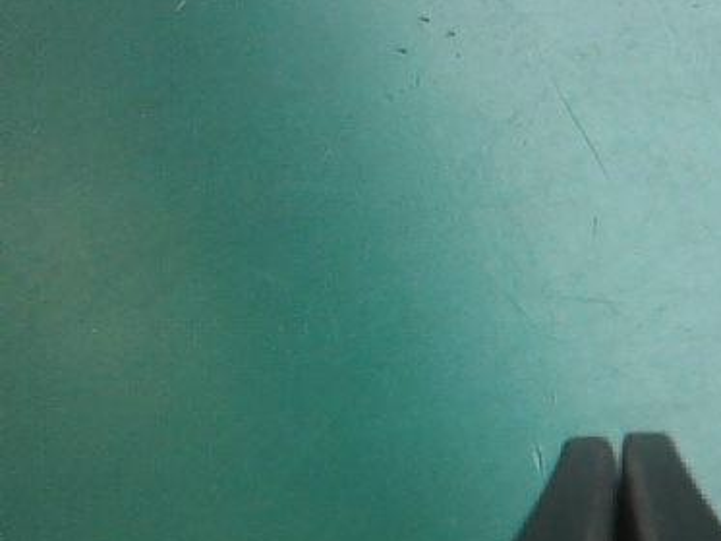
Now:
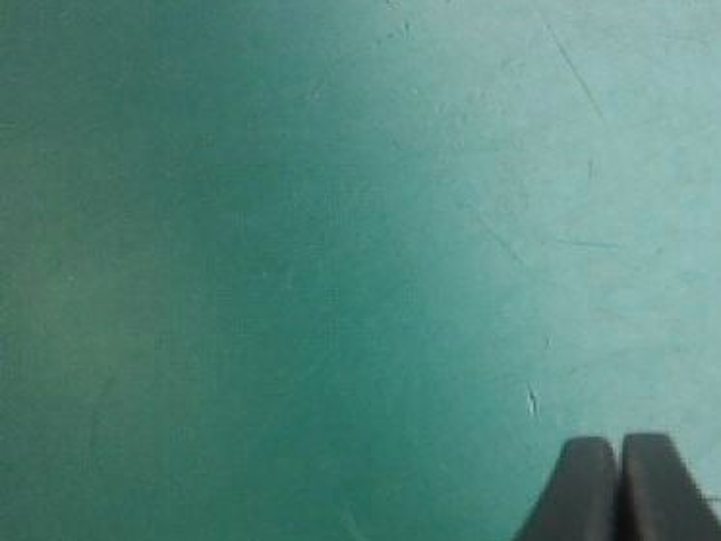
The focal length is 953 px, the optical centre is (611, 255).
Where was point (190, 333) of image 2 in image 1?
[208, 385]
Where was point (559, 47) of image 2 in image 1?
[565, 103]
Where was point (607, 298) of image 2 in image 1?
[610, 355]
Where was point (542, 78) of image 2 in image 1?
[548, 134]
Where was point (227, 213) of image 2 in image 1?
[243, 267]
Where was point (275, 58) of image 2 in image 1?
[289, 112]
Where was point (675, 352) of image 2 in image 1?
[675, 409]
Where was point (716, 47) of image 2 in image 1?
[717, 105]
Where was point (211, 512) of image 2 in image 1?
out of view
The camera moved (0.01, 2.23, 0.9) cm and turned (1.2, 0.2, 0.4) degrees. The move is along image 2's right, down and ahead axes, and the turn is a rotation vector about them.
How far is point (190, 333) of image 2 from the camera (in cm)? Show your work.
Match in image 1: (208, 385)
Lens distortion: small
With the camera's turn undone = (208, 385) rotated by (-1.2, -0.2, -0.4) degrees = (204, 408)
Disparity in y = 408 − 333 = 75 px
Pixels from centre = 408 − 255 = 153 px
Depth = (focal length × move down − pixels from centre × move ahead) ÷ disparity = (953 × 2.23 − 153 × 0.9) ÷ 75 = (2125.19 − 137.7) ÷ 75 = 1987.49 ÷ 75 = 26.5 cm
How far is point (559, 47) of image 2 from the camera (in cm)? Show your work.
Match in image 1: (565, 103)
Lens distortion: small
With the camera's turn undone = (565, 103) rotated by (-1.2, -0.2, -0.4) degrees = (561, 124)
Disparity in y = 124 − 47 = 77 px
Pixels from centre = 124 − 255 = -131 px
Depth = (focal length × move down − pixels from centre × move ahead) ÷ disparity = (953 × 2.23 − (-131) × 0.9) ÷ 77 = (2125.19 − (-117.9)) ÷ 77 = 2243.09 ÷ 77 = 29.1 cm
